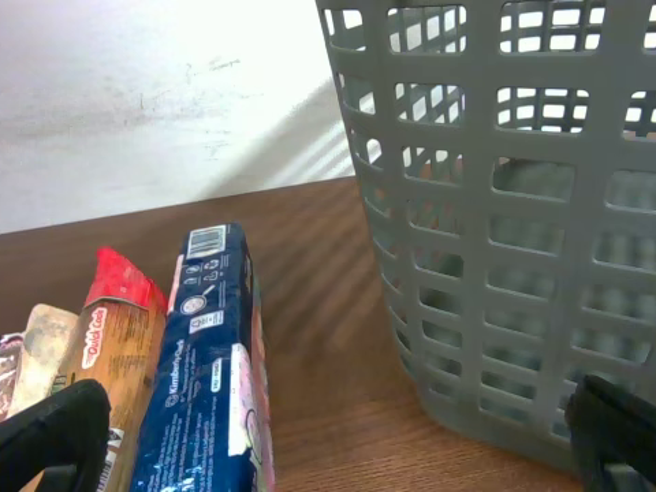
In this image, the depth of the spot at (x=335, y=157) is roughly 61.2cm.
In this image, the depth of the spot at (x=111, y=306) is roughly 33.5cm.
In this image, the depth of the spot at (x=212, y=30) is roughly 51.1cm.
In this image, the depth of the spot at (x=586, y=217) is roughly 13.6cm.
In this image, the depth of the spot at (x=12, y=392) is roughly 29.9cm.
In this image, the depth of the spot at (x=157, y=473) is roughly 19.7cm.
